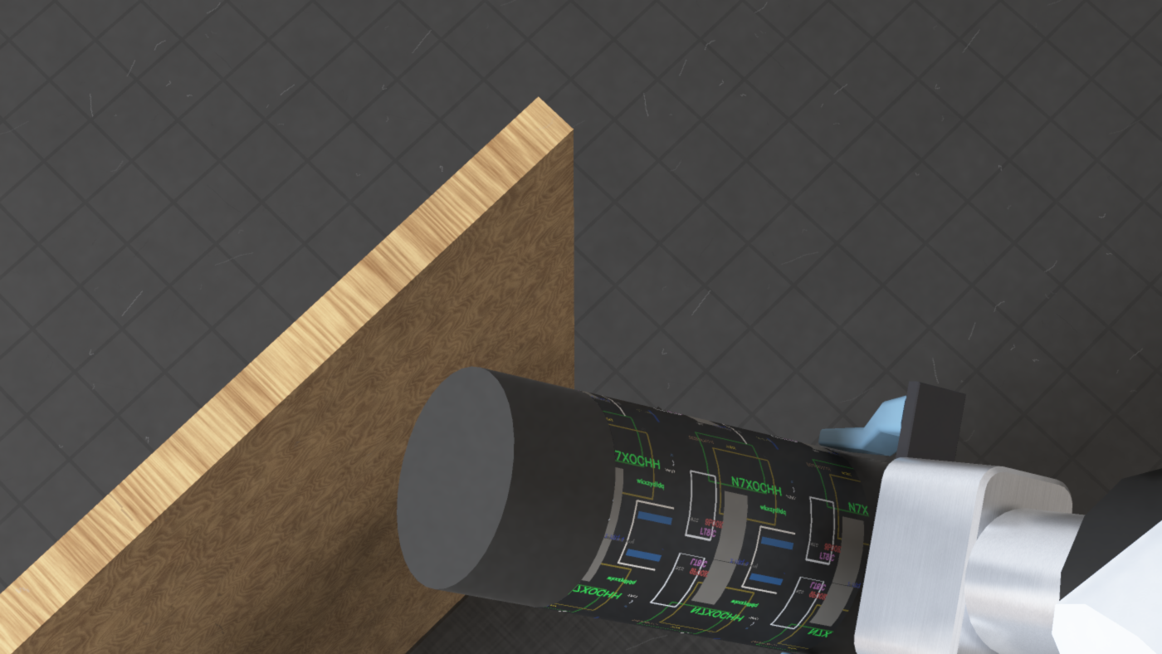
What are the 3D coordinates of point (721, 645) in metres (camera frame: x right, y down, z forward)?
(0.066, 0.149, 1.134)

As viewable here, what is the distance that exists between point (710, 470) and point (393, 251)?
7.55 inches

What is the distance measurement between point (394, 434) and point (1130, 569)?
0.51 metres

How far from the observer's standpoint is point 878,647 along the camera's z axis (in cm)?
81.5

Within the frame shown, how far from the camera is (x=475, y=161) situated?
97.1 centimetres

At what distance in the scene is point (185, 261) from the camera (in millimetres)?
2188

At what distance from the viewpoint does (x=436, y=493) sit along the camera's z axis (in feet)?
2.70

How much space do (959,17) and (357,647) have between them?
3.576 feet

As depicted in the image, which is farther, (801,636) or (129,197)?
(129,197)

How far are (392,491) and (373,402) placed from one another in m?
0.15

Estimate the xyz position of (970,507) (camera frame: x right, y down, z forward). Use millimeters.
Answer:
(127, 59, 791)

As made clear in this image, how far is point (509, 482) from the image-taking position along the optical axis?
785 millimetres

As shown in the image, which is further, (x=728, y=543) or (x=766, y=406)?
(x=766, y=406)

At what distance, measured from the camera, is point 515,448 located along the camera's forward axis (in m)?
0.79

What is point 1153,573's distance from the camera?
65.7 cm

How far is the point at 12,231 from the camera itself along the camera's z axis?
7.206 ft

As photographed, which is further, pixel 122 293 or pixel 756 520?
pixel 122 293

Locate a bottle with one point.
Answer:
[635,514]
